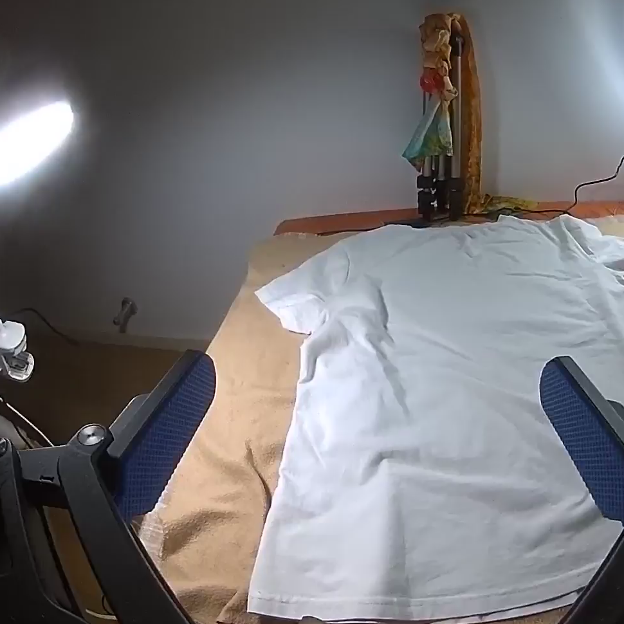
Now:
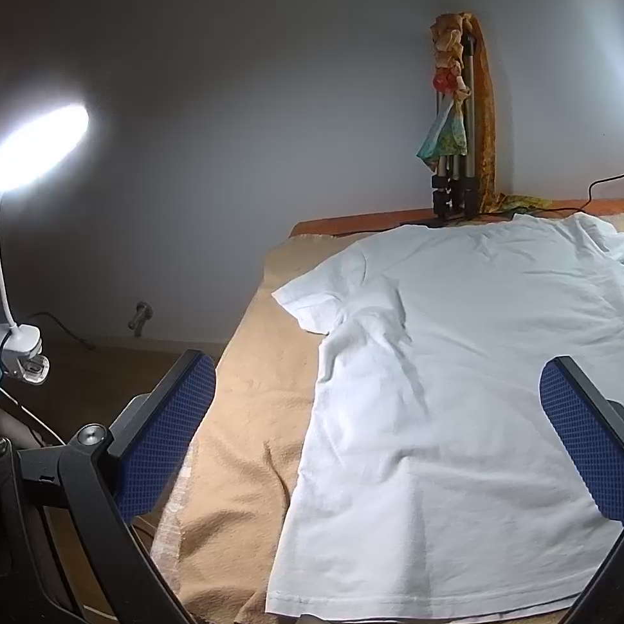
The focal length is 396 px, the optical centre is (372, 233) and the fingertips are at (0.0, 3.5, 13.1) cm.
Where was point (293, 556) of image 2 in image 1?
[275, 556]
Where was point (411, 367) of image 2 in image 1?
[392, 368]
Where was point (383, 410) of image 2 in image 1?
[364, 411]
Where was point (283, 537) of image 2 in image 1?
[264, 537]
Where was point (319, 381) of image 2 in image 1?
[300, 381]
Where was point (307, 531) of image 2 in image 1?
[289, 531]
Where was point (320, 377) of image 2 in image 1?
[301, 377]
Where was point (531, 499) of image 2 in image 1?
[512, 501]
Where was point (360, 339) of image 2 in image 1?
[342, 339]
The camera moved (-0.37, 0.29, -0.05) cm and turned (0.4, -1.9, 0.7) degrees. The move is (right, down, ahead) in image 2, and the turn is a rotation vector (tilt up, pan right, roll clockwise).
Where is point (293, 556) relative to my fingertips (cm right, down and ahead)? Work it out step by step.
Same point in image 1: (275, 556)
Lens distortion: too large to triangulate
Depth by eye ≈ 19.6 cm
Right of the camera ≈ -5.3 cm
Down from the camera ≈ 21.7 cm
From the fingertips = (right, down, depth) - fingertips = (-5.3, 21.7, 19.6) - (0.0, 3.5, 13.1) = (-5.3, 18.2, 6.5) cm
Between the fingers? no
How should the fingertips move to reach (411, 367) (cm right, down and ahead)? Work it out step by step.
Same point in image 1: (392, 368)
Lens distortion: small
With the camera's turn undone = (392, 368) rotated by (-0.4, 1.9, -0.7) degrees = (407, 371)
Shift in x = 407 - 411 = -4 px, too small to triangulate
Depth by eye ≈ 35.9 cm
Right of the camera ≈ 3.7 cm
Down from the camera ≈ 12.6 cm
From the fingertips = (right, down, depth) - fingertips = (3.7, 12.6, 35.9) - (0.0, 3.5, 13.1) = (3.7, 9.1, 22.8) cm
Between the fingers? no
